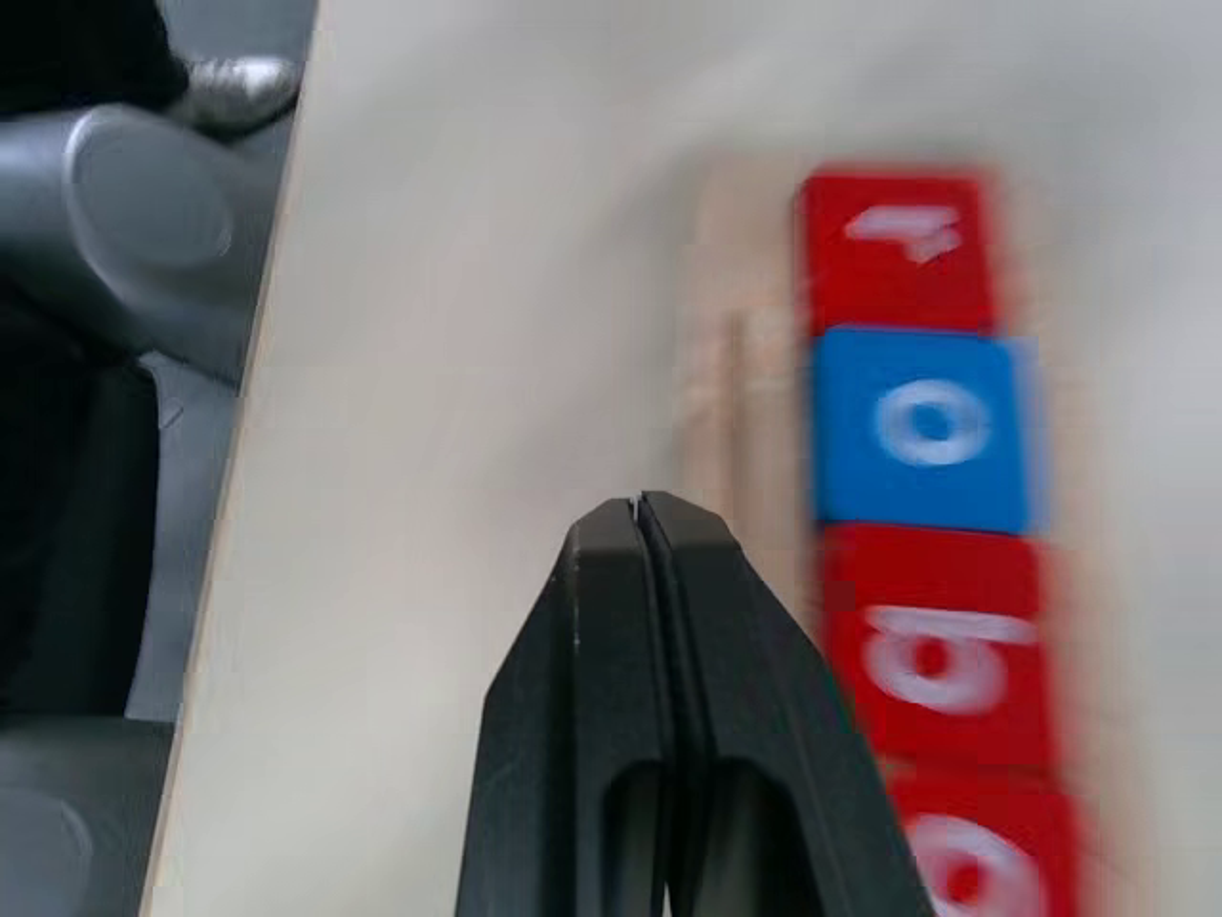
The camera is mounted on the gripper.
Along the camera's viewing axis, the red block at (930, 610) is 0.105 m out.
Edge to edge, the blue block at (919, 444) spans 0.031 m.
